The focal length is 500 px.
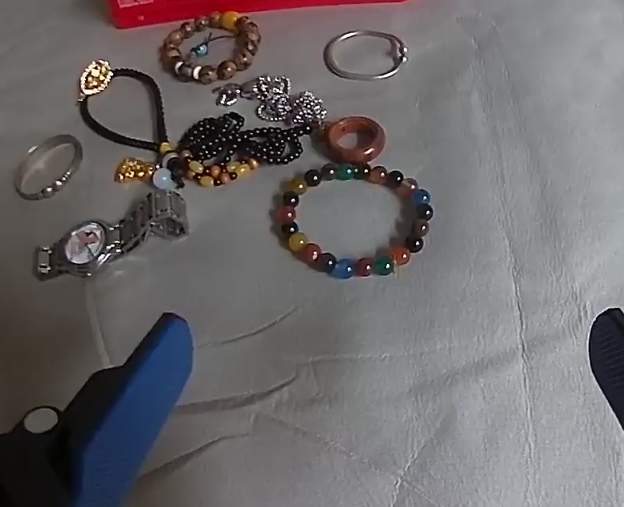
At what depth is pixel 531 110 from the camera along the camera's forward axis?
23.6cm

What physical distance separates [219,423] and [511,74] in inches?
9.34

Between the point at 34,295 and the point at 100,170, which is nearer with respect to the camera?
the point at 34,295

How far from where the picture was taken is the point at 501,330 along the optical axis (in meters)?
0.178

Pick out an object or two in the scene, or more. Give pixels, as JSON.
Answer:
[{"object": "glossy multicoloured bead bracelet", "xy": [355, 223]}]

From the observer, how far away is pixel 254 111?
0.269 m

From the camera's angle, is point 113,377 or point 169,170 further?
point 169,170

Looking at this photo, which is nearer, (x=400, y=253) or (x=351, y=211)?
(x=400, y=253)

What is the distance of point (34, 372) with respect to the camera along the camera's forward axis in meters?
0.199

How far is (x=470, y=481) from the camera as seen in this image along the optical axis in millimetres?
151

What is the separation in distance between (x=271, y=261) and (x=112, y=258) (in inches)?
3.15

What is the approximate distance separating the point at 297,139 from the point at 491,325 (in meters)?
0.133

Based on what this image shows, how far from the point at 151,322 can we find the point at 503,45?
0.254m

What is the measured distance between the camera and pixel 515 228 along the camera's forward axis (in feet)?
0.657

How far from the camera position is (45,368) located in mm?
199

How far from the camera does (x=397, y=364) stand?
179mm

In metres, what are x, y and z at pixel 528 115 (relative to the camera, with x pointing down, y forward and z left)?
(-0.071, 0.234, -0.113)

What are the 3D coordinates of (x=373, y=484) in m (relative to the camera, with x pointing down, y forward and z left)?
(0.081, 0.157, -0.018)
